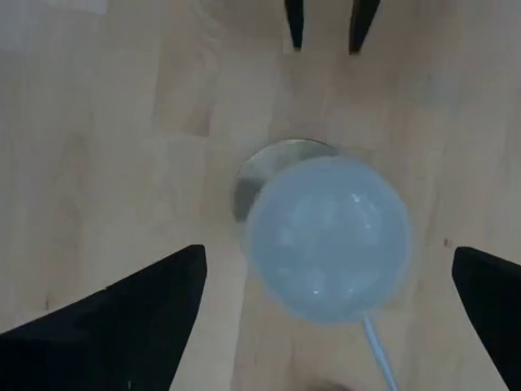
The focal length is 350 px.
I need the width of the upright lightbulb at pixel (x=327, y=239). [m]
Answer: 0.057m
